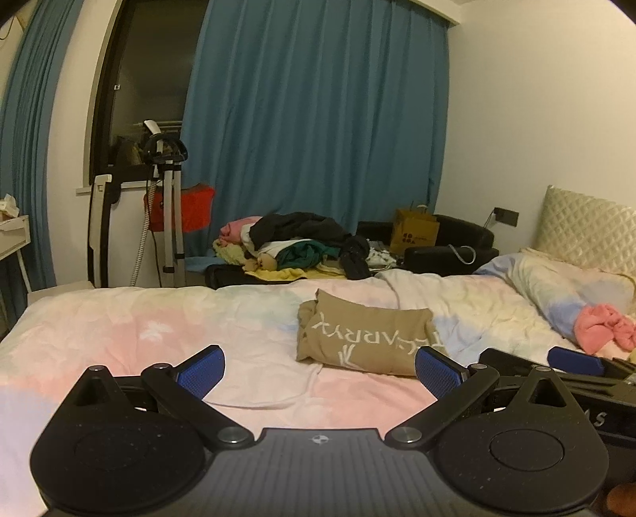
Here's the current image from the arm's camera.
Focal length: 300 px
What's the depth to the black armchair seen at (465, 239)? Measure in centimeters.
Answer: 175 cm.
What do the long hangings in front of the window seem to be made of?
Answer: Fabric
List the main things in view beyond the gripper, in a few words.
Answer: Bed, pillow, curtains, pile of clothes, black chair, paper bag, headboard
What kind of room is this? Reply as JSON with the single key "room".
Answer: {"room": "bedroom"}
